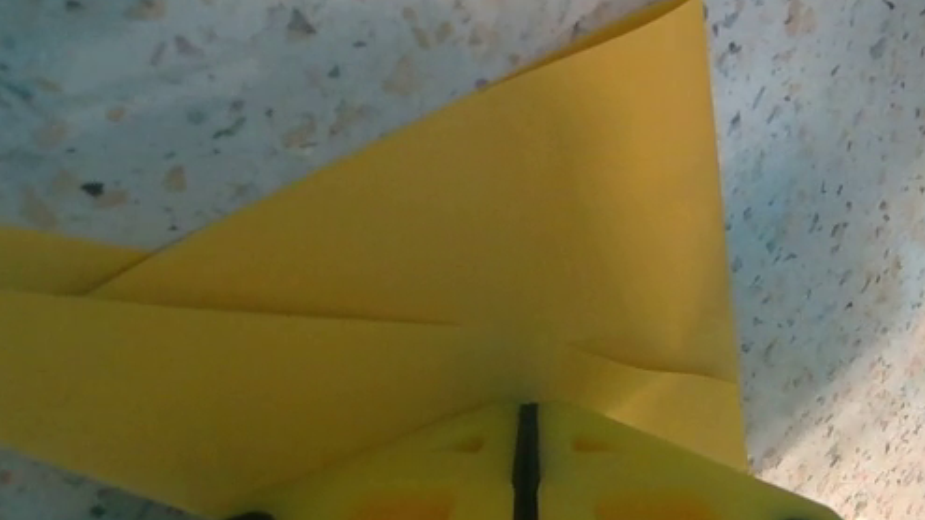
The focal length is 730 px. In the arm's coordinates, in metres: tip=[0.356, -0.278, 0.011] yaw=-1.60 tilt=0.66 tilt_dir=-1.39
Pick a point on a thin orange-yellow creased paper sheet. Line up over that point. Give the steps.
Thin orange-yellow creased paper sheet: at (522, 245)
Spot straight below the gripper: (519, 431)
Error right in the picture ≈ -0.001 m
Error up in the picture ≈ 0.028 m
Picture right, in the arm's axes = (cos(yaw), sin(yaw)) = (cos(-1.60), sin(-1.60)) = (-0.029, -1.000)
Picture up, in the arm's axes = (-sin(yaw), cos(yaw)) = (1.000, -0.029)
Move = error right × picture right + error up × picture up = -0.001 × (-0.029, -1.000) + 0.028 × (1.000, -0.029) = (0.028, 0.000) m
Goal = tip + move = (0.356, -0.278) + (0.028, 0.000) = (0.384, -0.278) m
Length of the move = √(0.028² + 0.000²) = 0.028 m
Already lined up (within 0.02 m)? 0.028 ≥ 0.02, so no
